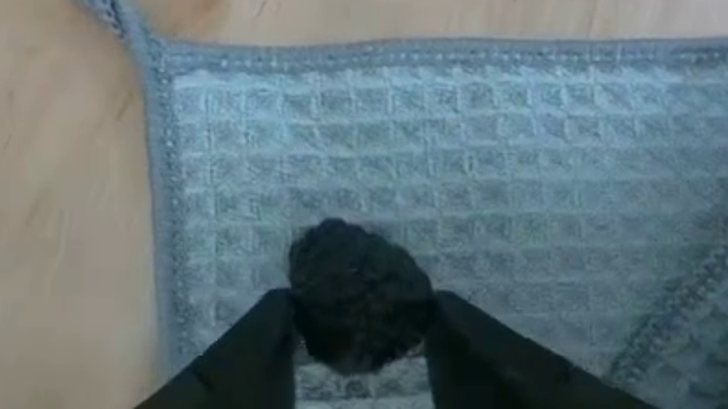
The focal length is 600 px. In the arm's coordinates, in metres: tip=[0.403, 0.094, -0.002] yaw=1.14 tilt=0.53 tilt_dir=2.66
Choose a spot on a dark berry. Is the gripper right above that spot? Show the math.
Dark berry: pixel (358, 293)
Spot straight below the gripper: (376, 313)
Gap right in the picture: about -0.004 m
Gap up in the picture: about 0.004 m
Picture right, in the arm's axes = (cos(yaw), sin(yaw)) = (cos(1.14), sin(1.14)) = (0.418, 0.909)
Picture up, in the arm's axes = (-sin(yaw), cos(yaw)) = (-0.909, 0.418)
Move = gap right * picture right + gap up * picture up = -0.004 * (0.418, 0.909) + 0.004 * (-0.909, 0.418) = (-0.005, -0.002) m
Goal = tip + move = (0.403, 0.094) + (-0.005, -0.002) = (0.398, 0.092) m
Distance to move = sqrt((-0.005)^2 + (-0.002)^2) = 0.005 m
Lined up (within 0.02 m)? 0.005 < 0.02, so yes
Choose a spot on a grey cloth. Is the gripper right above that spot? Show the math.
Grey cloth: pixel (563, 181)
Spot straight below the gripper: (376, 313)
Gap right in the picture: about 0.037 m
Gap up in the picture: about 0.026 m
Picture right, in the arm's axes = (cos(yaw), sin(yaw)) = (cos(1.14), sin(1.14)) = (0.418, 0.909)
Picture up, in the arm's axes = (-sin(yaw), cos(yaw)) = (-0.909, 0.418)
Move = gap right * picture right + gap up * picture up = 0.037 * (0.418, 0.909) + 0.026 * (-0.909, 0.418) = (-0.008, 0.045) m
Goal = tip + move = (0.403, 0.094) + (-0.008, 0.045) = (0.395, 0.139) m
Distance to move = sqrt((-0.008)^2 + 0.045^2) = 0.046 m
Lined up (within 0.02 m)? 0.046 >= 0.02, so no
